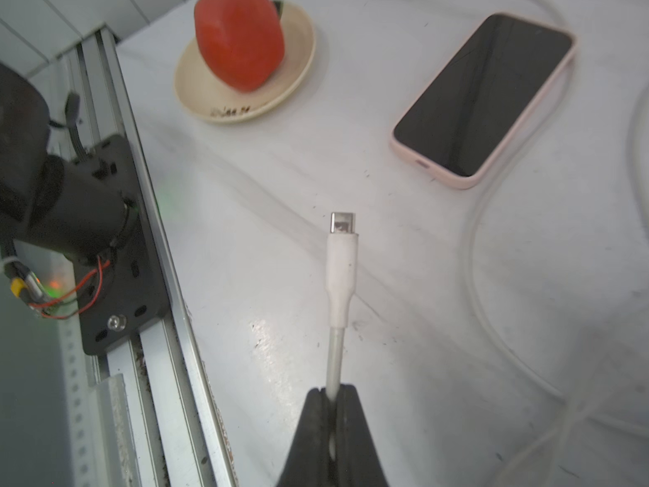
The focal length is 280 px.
Prompt: What's the camera depth reading for the spot at pixel column 391, row 154? I need it in centimeters. Roughly is fine.
Response: Depth: 22 centimetres.

Prompt: Between the spot at pixel column 346, row 207 and the spot at pixel column 162, row 148, which is at greater depth?
Response: Farther: the spot at pixel column 162, row 148

Prompt: Measure how far the spot at pixel column 510, row 155 and the spot at pixel column 391, row 154 are from each other. I need it in centimeters. Roughly is fine.
Response: ~9 centimetres

